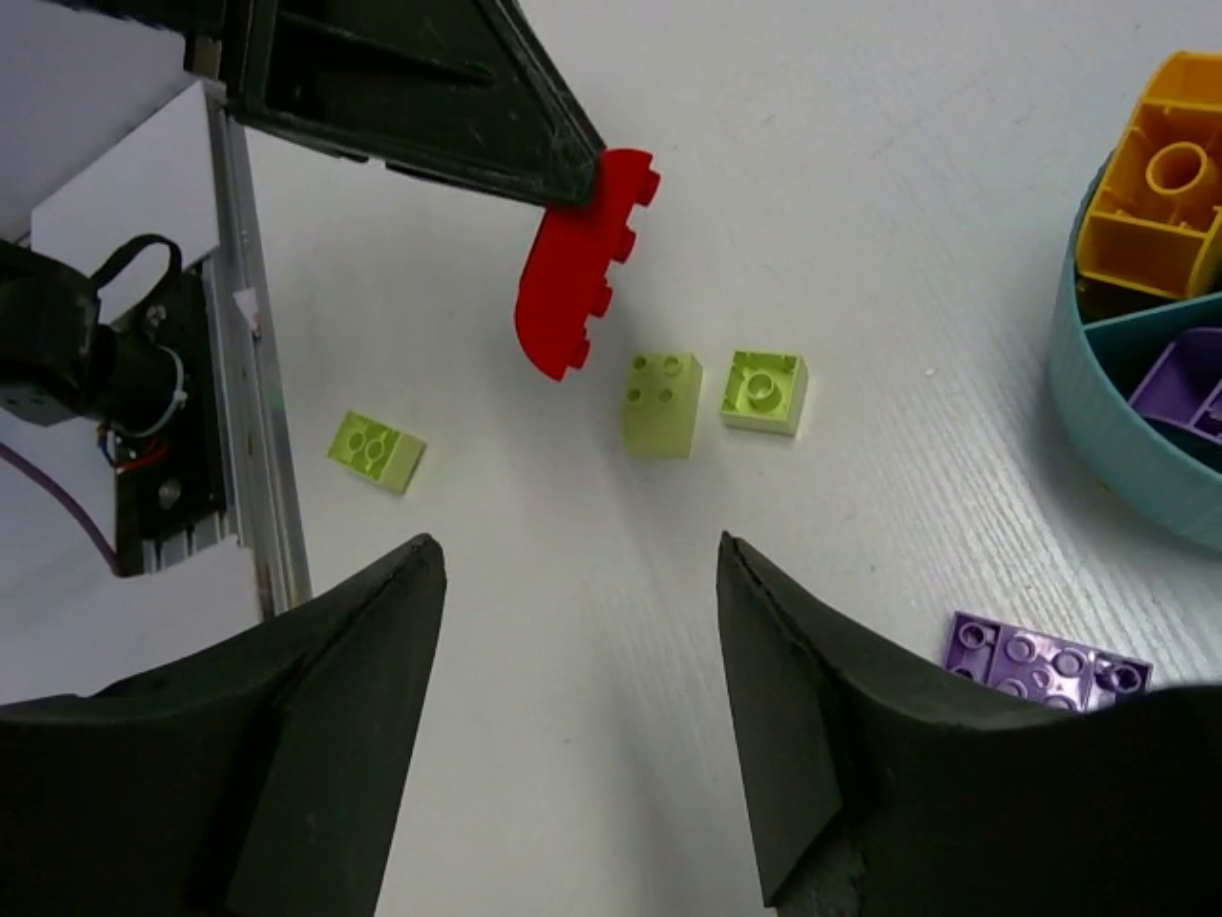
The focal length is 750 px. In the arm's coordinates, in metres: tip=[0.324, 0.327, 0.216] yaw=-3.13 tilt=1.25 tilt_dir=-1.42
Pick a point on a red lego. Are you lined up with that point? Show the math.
Red lego: at (562, 291)
Spot straight below the gripper: (775, 649)
Gap right in the image ≈ -0.015 m
Gap up in the image ≈ 0.075 m
Image right, in the arm's axes = (cos(yaw), sin(yaw)) = (cos(-3.13), sin(-3.13)) = (-1.000, -0.012)
Image up, in the arm's axes = (-sin(yaw), cos(yaw)) = (0.012, -1.000)
Move = gap right * image right + gap up * image up = -0.015 * (-1.000, -0.012) + 0.075 * (0.012, -1.000) = (0.016, -0.075) m
New position = tip + move = (0.324, 0.327) + (0.016, -0.075) = (0.340, 0.252) m
Length of the move = sqrt(0.016^2 + (-0.075)^2) = 0.077 m
Lined up (within 0.02 m)? 0.077 >= 0.02, so no
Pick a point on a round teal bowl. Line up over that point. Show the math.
Round teal bowl: at (1100, 362)
Spot straight below the gripper: (775, 649)
Gap right in the image ≈ 0.123 m
Gap up in the image ≈ 0.075 m
Image right, in the arm's axes = (cos(yaw), sin(yaw)) = (cos(-3.13), sin(-3.13)) = (-1.000, -0.012)
Image up, in the arm's axes = (-sin(yaw), cos(yaw)) = (0.012, -1.000)
Move = gap right * image right + gap up * image up = 0.123 * (-1.000, -0.012) + 0.075 * (0.012, -1.000) = (-0.122, -0.076) m
New position = tip + move = (0.324, 0.327) + (-0.122, -0.076) = (0.202, 0.251) m
Length of the move = sqrt((-0.122)^2 + (-0.076)^2) = 0.144 m
Already lined up (within 0.02 m)? 0.144 >= 0.02, so no
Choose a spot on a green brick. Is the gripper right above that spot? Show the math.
Green brick: at (663, 381)
Spot straight below the gripper: (775, 649)
Gap right in the image ≈ -0.041 m
Gap up in the image ≈ 0.123 m
Image right, in the arm's axes = (cos(yaw), sin(yaw)) = (cos(-3.13), sin(-3.13)) = (-1.000, -0.012)
Image up, in the arm's axes = (-sin(yaw), cos(yaw)) = (0.012, -1.000)
Move = gap right * image right + gap up * image up = -0.041 * (-1.000, -0.012) + 0.123 * (0.012, -1.000) = (0.042, -0.123) m
New position = tip + move = (0.324, 0.327) + (0.042, -0.123) = (0.366, 0.204) m
Length of the move = sqrt(0.042^2 + (-0.123)^2) = 0.130 m
Lined up (within 0.02 m)? 0.130 >= 0.02, so no
